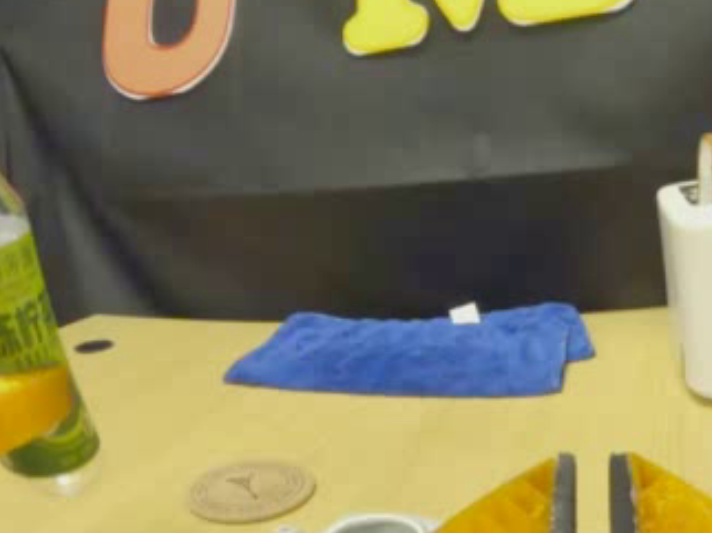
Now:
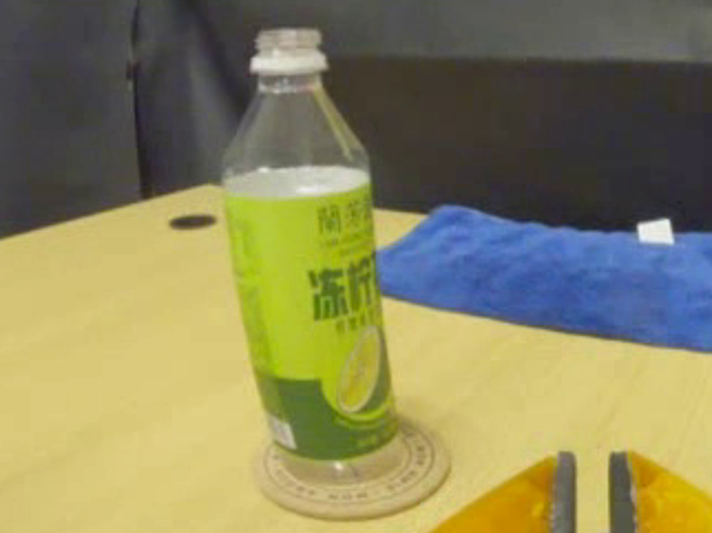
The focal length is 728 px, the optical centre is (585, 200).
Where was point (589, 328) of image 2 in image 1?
[408, 391]
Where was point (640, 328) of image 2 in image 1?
[446, 386]
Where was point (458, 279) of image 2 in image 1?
[310, 367]
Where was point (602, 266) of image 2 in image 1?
[419, 345]
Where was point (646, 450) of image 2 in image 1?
[446, 468]
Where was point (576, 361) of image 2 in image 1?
[399, 419]
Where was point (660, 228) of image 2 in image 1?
[468, 311]
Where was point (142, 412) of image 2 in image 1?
[101, 486]
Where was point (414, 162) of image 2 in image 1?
[264, 280]
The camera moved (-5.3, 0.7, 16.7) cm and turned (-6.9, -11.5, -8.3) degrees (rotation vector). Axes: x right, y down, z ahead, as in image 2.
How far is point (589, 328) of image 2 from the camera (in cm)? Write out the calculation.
In image 1: (408, 391)
Lens distortion: too large to triangulate
Depth by eye ≈ 46.5 cm
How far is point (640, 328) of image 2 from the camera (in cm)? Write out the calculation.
In image 1: (446, 386)
Lens distortion: too large to triangulate
Depth by eye ≈ 46.1 cm
